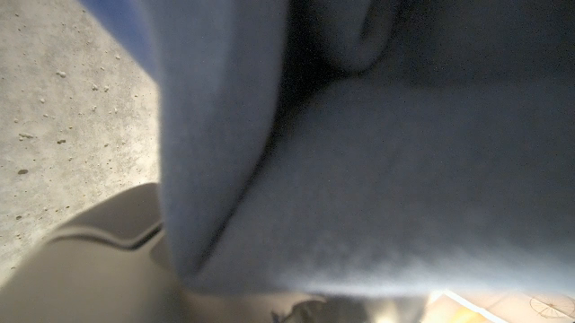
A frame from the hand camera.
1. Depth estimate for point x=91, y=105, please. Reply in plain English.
The camera is 31.2 centimeters from point x=91, y=105.
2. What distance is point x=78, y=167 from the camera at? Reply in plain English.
About 32.7 centimeters.
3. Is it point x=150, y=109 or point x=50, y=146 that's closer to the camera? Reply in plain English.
Point x=50, y=146 is in front.
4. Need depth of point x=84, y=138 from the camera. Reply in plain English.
Roughly 31.9 centimeters from the viewpoint.
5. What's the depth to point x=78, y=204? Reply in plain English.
Roughly 34.8 centimeters from the viewpoint.
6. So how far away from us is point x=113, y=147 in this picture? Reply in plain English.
Roughly 36.7 centimeters.
